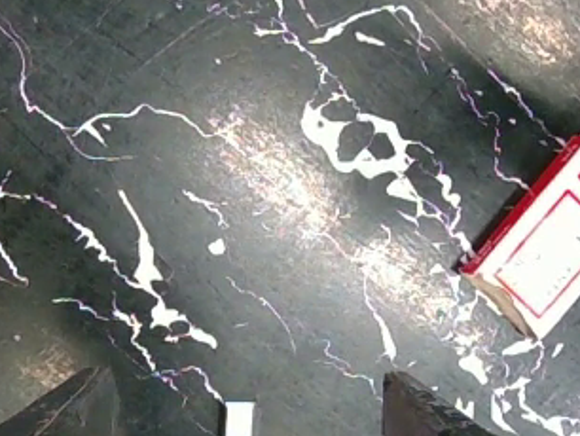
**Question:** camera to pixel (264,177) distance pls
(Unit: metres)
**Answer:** 0.265

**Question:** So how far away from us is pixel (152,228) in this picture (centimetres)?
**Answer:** 25.7

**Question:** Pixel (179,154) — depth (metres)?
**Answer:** 0.258

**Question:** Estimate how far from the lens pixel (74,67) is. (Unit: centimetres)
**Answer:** 25.0

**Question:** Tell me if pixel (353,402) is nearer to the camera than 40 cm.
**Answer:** yes

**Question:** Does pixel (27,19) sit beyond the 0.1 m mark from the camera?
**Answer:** yes

